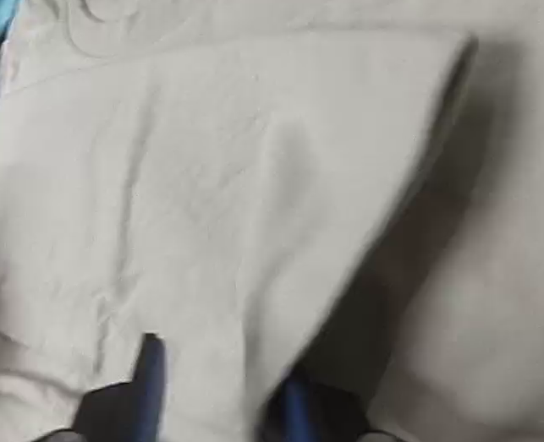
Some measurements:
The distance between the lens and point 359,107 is 132 millimetres.
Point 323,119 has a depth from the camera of 141 millimetres.
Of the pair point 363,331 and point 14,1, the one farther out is point 14,1.
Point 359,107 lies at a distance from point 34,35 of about 304 millimetres.
